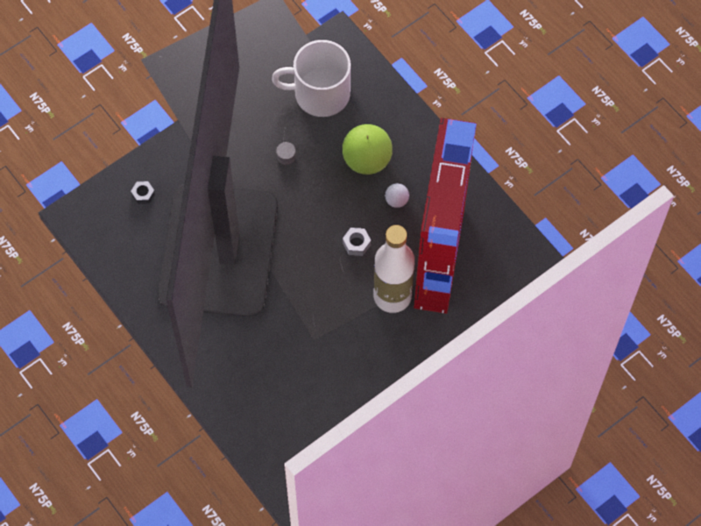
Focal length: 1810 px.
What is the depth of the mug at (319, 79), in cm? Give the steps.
Actual size ≈ 11.4 cm
Edges: (297, 102), (346, 53)
Size in the image = sqrt((346 - 297)^2 + (102 - 53)^2) = 69 px
Depth = focal length * actual size / size in the image = 1810 * 11.4 / 69 = 299.0 cm
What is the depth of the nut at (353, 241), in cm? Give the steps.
Actual size ≈ 4.3 cm
Edges: (343, 241), (370, 241)
Size in the image = 370 - 343 = 27 px
Depth = focal length * actual size / size in the image = 1810 * 4.3 / 27 = 288.3 cm
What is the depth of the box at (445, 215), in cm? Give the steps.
Actual size ≈ 5.4 cm
Edges: (424, 212), (462, 218)
Size in the image = sqrt((462 - 424)^2 + (218 - 212)^2) = 38 px
Depth = focal length * actual size / size in the image = 1810 * 5.4 / 38 = 257.2 cm
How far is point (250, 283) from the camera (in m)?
2.867
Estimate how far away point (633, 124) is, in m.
3.888
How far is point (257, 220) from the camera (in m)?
2.911
